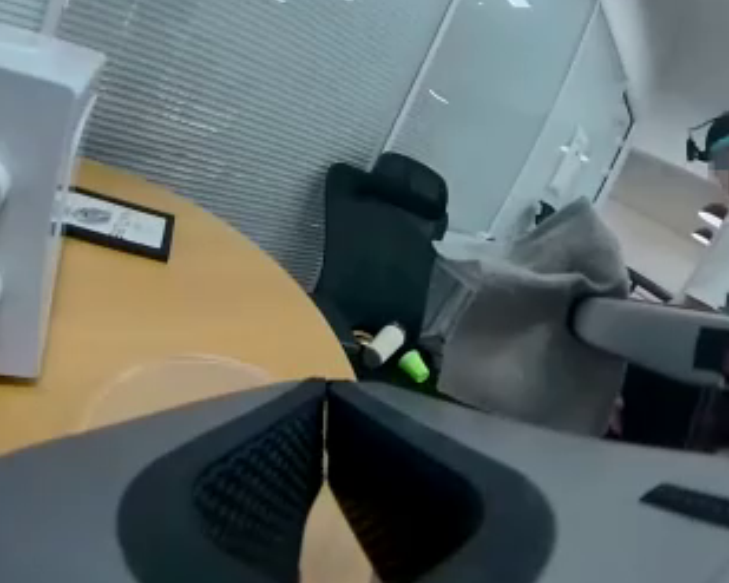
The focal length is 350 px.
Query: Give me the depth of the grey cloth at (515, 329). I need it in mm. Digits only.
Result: 199
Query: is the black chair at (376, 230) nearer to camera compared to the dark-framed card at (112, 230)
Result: No.
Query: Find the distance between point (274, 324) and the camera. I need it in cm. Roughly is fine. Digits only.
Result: 51
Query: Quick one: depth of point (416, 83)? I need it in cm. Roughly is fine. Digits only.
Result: 111
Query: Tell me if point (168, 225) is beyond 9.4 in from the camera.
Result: Yes.
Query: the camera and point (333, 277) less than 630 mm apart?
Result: No.
